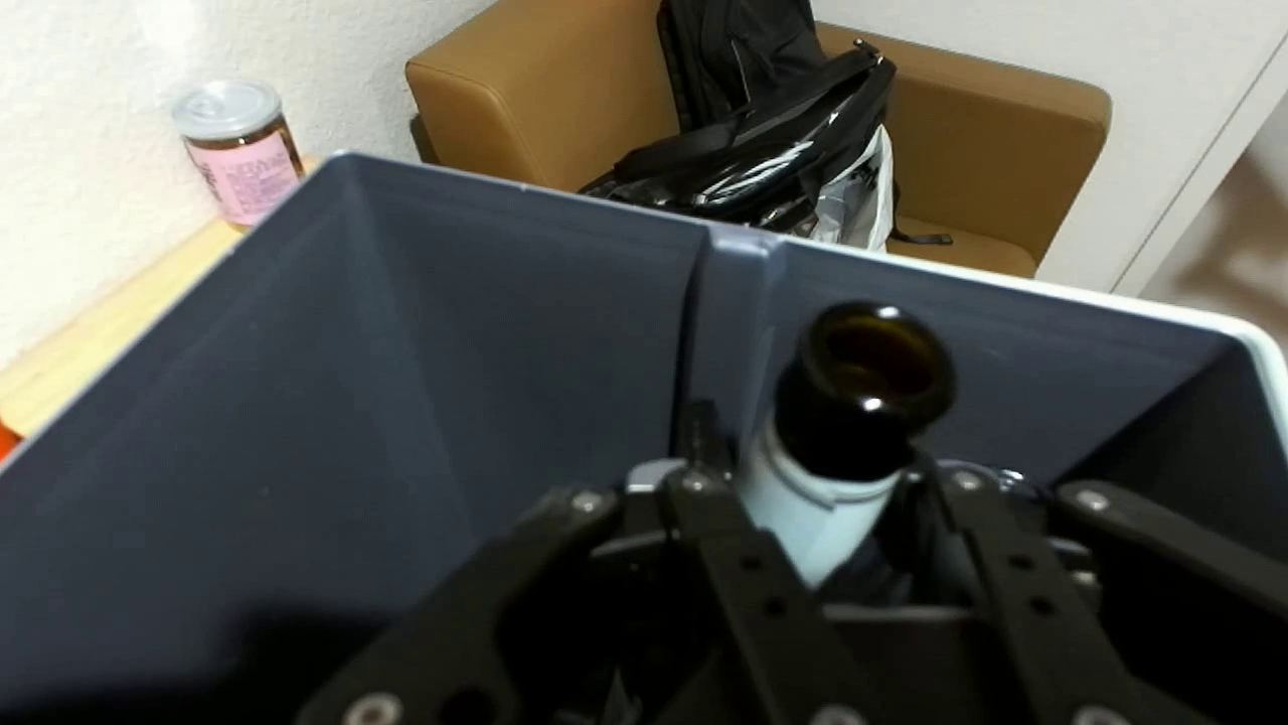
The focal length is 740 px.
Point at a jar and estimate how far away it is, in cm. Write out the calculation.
Pixel: (229, 119)
Edges: (198, 170), (286, 123)
Apparent size = sqrt((286 - 198)^2 + (170 - 123)^2) = 100 px
Real size: about 8.5 cm
Depth = focal length * real size / apparent size = 740 * 8.5 / 100 = 62.9 cm
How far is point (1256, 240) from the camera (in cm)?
148.3
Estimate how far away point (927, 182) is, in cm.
120.8
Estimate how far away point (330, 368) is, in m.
0.20
